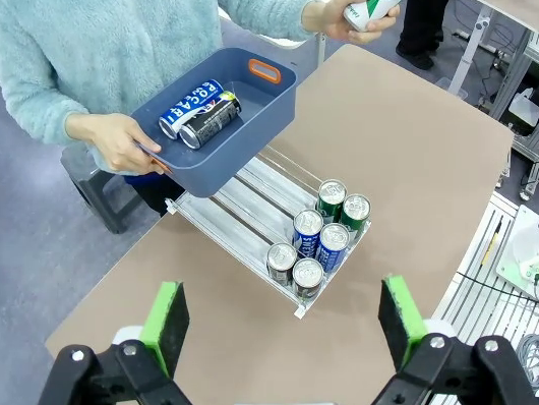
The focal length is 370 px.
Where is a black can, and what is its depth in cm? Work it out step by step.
Location: (223, 110)
Opposite edges: (184, 142), (236, 98)
Span in pixels = √((236 - 184)² + (142 - 98)²) = 68 px
Actual span ≈ 12.5 cm
Distance from the camera = focal length × actual span / span in pixels = 370 × 12.5 / 68 = 68.0 cm
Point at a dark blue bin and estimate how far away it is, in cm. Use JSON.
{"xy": [263, 84], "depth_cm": 71.8}
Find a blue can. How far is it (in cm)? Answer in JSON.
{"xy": [171, 122], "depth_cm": 63.4}
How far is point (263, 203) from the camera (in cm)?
80.9
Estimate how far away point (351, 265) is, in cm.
73.6
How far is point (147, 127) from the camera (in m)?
0.65
